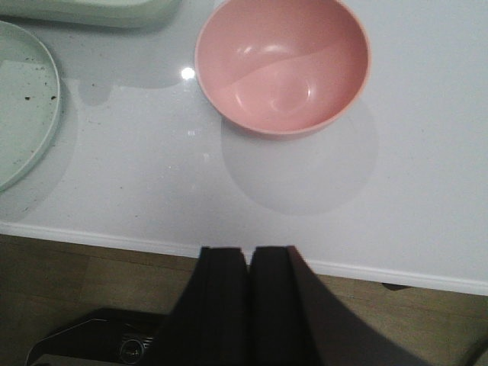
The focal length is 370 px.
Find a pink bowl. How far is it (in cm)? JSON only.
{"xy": [282, 65], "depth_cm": 33.7}
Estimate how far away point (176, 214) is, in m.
0.320
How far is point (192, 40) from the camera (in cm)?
37.1
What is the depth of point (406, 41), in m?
0.356
